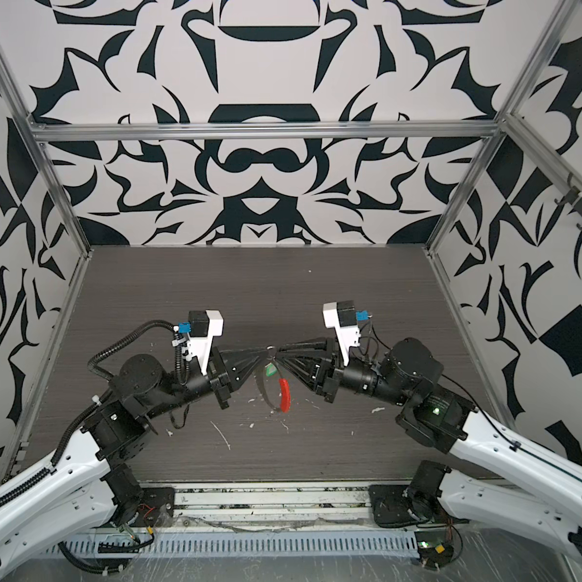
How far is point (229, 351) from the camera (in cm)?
57.3
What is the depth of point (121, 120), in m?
0.946
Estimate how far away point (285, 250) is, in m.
1.244
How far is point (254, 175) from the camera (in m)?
1.066
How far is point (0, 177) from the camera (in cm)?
86.7
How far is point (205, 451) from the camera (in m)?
0.825
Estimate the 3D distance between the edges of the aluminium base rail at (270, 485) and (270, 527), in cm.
7.6
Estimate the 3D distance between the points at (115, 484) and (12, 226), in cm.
65.6
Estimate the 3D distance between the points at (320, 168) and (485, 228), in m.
0.483
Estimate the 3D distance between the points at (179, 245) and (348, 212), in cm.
57.2
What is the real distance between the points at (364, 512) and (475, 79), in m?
1.013
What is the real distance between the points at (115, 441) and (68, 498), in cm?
18.3
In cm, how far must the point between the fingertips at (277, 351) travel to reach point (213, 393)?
12.6
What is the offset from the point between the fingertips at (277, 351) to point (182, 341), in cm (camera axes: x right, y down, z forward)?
-14.3, -2.8, -7.0
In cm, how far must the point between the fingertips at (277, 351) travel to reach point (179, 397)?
16.9
